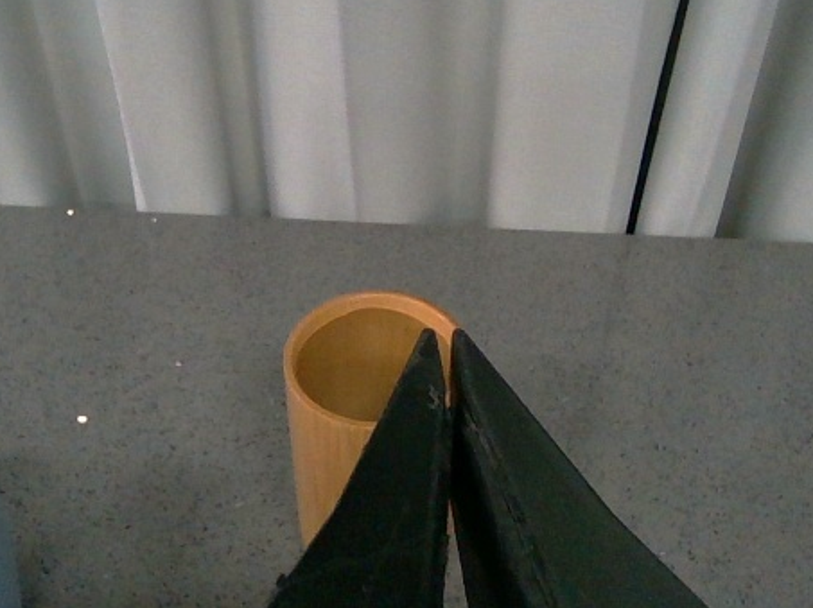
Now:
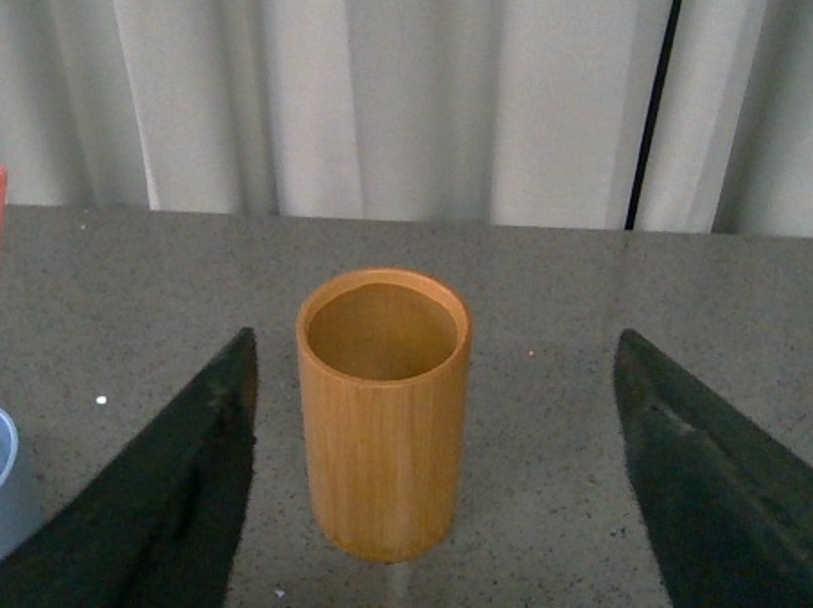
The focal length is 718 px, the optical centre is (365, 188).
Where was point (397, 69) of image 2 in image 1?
[392, 68]
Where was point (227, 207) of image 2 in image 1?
[216, 208]
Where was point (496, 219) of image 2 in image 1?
[494, 222]
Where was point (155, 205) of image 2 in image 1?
[142, 206]
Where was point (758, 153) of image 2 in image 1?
[764, 156]
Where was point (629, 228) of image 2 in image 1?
[630, 232]
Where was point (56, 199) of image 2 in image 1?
[39, 199]
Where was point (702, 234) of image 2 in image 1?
[706, 238]
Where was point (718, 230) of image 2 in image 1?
[722, 234]
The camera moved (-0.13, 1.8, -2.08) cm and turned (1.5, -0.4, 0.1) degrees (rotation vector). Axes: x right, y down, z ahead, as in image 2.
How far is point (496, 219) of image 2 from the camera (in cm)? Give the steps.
Same point in image 1: (494, 222)
Lens distortion: small
Corrected for the turn = (494, 222) rotated by (-1.5, 0.4, -0.1) degrees = (499, 241)
Disparity in y = 241 - 219 = 22 px
Pixels from centre = 241 - 188 = 53 px
Depth = (focal length * move down - pixels from centre * move ahead) / disparity = (718 * 1.8 - 53 * (-2.08)) / 22 = (1292.4 - (-110.24)) / 22 = 1402.64 / 22 = 63.8 cm
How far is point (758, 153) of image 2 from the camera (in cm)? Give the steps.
Same point in image 1: (764, 156)
Lens distortion: small
Corrected for the turn = (764, 156) rotated by (-1.5, 0.4, -0.1) degrees = (770, 174)
Disparity in y = 174 - 153 = 21 px
Pixels from centre = 174 - 188 = -14 px
Depth = (focal length * move down - pixels from centre * move ahead) / disparity = (718 * 1.8 - (-14) * (-2.08)) / 21 = (1292.4 - 29.12) / 21 = 1263.28 / 21 = 60.2 cm
